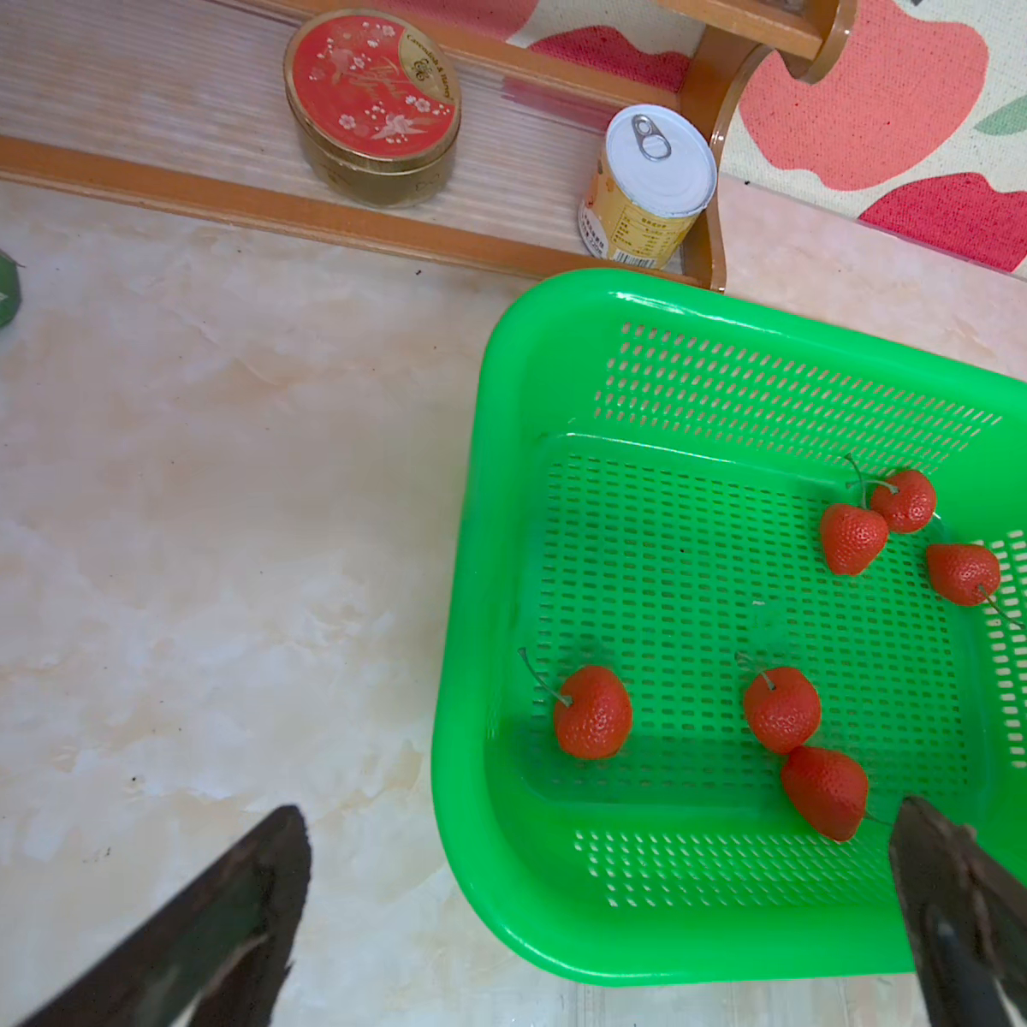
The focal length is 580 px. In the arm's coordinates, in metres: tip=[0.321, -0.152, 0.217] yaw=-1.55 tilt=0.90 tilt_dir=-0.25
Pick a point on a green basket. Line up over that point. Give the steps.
Green basket: pixel (493, 498)
Going straight down, the gripper lands at: (491, 791)
Error right in the picture: about -0.006 m
Error up in the picture: about 0.096 m
Picture right, in the arm's axes = (cos(yaw), sin(yaw)) = (cos(-1.55), sin(-1.55)) = (0.021, -1.000)
Picture up, in the arm's axes = (-sin(yaw), cos(yaw)) = (1.000, 0.021)
Move = error right * picture right + error up * picture up = -0.006 * (0.021, -1.000) + 0.096 * (1.000, 0.021) = (0.096, 0.008) m
Target = tip + move = (0.321, -0.152) + (0.096, 0.008) = (0.417, -0.144) m
Length of the move = sqrt(0.096^2 + 0.008^2) = 0.096 m
Lined up to begin with (within 0.02 m)? 0.096 >= 0.02, so no
